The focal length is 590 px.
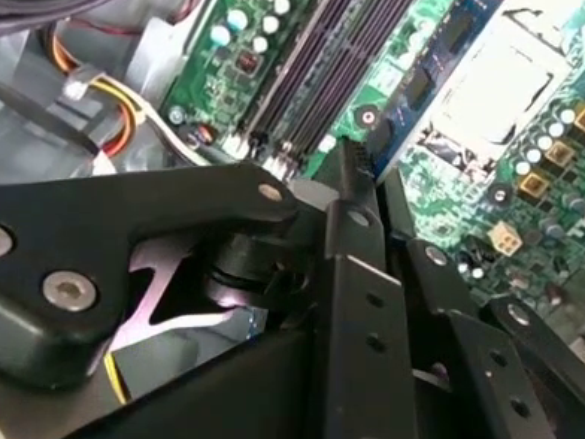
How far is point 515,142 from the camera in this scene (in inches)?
10.35

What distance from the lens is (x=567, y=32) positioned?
0.239m

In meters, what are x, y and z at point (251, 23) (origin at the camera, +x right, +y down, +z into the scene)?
(-0.016, -0.080, 0.240)

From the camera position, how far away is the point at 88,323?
70 millimetres

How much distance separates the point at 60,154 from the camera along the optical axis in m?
0.205

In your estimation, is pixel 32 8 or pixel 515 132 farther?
pixel 515 132

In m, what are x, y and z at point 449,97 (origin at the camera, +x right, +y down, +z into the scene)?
(0.068, -0.052, 0.250)

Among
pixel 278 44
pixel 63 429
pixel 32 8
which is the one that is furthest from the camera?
pixel 278 44

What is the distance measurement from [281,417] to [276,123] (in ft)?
0.650

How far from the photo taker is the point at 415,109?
0.512ft

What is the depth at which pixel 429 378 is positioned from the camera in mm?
94

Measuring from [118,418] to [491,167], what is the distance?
0.235 m

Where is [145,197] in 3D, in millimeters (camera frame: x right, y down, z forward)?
(-23, -3, 95)

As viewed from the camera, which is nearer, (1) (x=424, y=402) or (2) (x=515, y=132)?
(1) (x=424, y=402)

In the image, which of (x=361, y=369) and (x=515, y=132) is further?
(x=515, y=132)

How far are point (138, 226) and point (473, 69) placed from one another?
194 millimetres

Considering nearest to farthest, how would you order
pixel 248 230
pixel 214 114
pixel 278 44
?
pixel 248 230 → pixel 278 44 → pixel 214 114

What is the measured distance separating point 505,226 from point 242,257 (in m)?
0.210

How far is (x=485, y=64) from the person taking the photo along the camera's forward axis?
24.3 centimetres

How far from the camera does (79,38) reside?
26.4cm

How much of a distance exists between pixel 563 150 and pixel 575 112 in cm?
1.7

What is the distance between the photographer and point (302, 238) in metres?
0.114

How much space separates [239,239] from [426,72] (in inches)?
3.39
